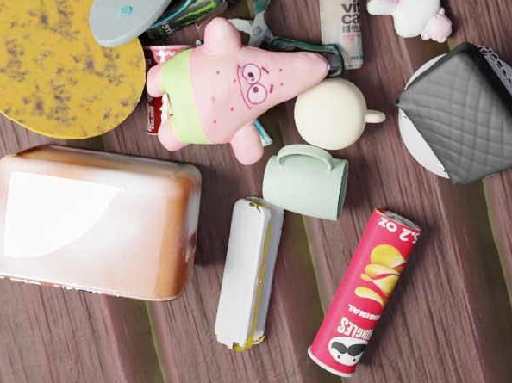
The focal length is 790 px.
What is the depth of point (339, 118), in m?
0.997
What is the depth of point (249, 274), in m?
1.065
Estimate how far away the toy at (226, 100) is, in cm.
100.2
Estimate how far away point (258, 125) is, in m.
1.091
